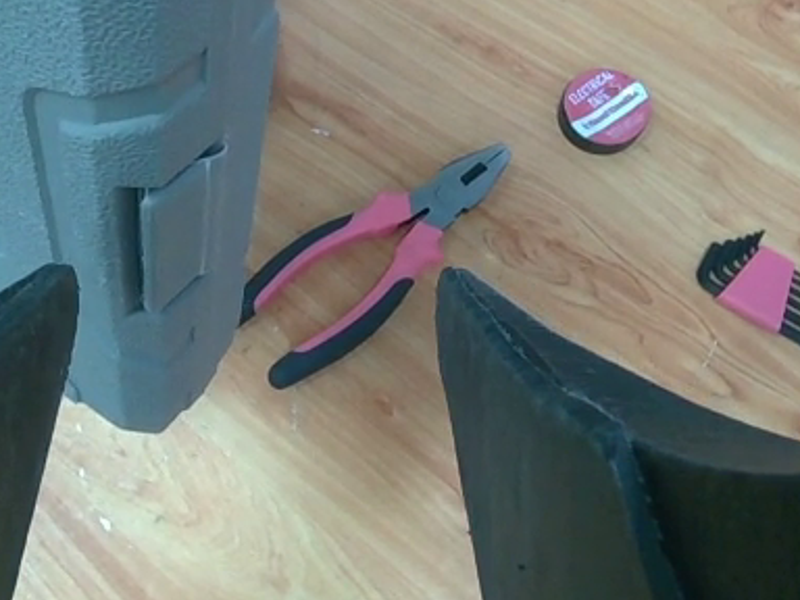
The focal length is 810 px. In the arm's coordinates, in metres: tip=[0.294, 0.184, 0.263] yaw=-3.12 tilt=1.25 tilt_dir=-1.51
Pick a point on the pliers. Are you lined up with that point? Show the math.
Pliers: at (467, 178)
Where the gripper would land, going straight down: (333, 419)
Gap right in the picture ≈ 0.069 m
Gap up in the picture ≈ 0.112 m
Picture right, in the arm's axes = (cos(yaw), sin(yaw)) = (cos(-3.12), sin(-3.12)) = (-1.000, -0.022)
Picture up, in the arm's axes = (-sin(yaw), cos(yaw)) = (0.022, -1.000)
Move = gap right × picture right + gap up × picture up = 0.069 × (-1.000, -0.022) + 0.112 × (0.022, -1.000) = (-0.067, -0.114) m
New position = tip + move = (0.294, 0.184) + (-0.067, -0.114) = (0.227, 0.070) m
Distance to move = √((-0.067)² + (-0.114)²) = 0.132 m
Lined up (within 0.02 m)? 0.132 ≥ 0.02, so no
